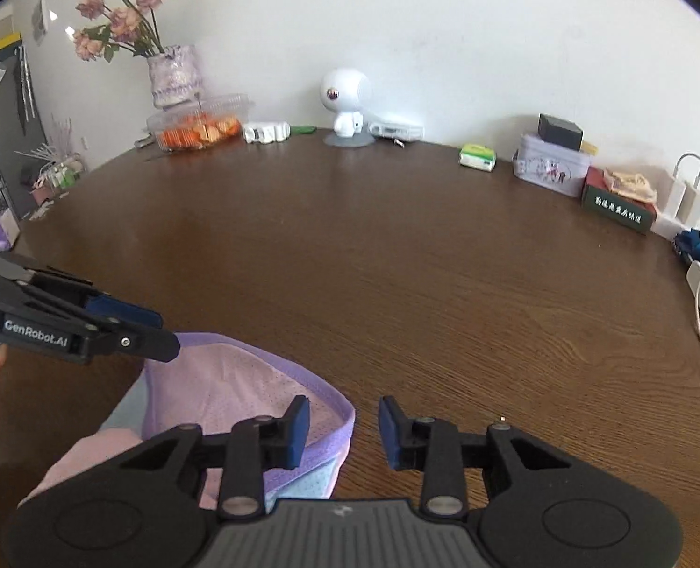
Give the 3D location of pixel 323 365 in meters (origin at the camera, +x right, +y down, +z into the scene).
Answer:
(-0.017, 0.051, 0.213)

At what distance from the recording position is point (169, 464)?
0.06 metres

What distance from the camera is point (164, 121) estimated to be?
2.042 ft

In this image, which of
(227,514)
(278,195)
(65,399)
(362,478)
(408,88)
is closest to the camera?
(227,514)

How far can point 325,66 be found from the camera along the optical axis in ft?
1.86

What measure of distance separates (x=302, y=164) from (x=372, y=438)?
0.41 meters

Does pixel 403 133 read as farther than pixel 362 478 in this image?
Yes

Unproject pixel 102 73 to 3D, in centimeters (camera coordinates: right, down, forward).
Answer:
(-101.8, -92.8, 97.7)

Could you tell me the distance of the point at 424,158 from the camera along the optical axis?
47.9 cm

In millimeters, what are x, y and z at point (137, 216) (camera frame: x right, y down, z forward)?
(-291, -101, 411)

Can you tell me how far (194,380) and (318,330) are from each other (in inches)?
3.57

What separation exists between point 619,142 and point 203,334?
1.885ft

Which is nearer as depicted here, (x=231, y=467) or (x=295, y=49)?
(x=231, y=467)

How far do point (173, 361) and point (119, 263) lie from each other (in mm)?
195

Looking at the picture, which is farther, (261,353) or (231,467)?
(261,353)

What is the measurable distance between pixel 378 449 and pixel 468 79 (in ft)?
1.74

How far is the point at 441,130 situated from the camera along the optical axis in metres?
0.53

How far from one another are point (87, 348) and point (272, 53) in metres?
0.69

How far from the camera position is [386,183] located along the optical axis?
0.41 m

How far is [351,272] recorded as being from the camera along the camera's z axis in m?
0.28

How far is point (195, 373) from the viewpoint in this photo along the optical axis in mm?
203

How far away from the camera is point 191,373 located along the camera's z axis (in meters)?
0.20

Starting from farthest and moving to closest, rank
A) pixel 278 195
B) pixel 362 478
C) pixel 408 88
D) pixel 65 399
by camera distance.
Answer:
pixel 408 88
pixel 278 195
pixel 65 399
pixel 362 478
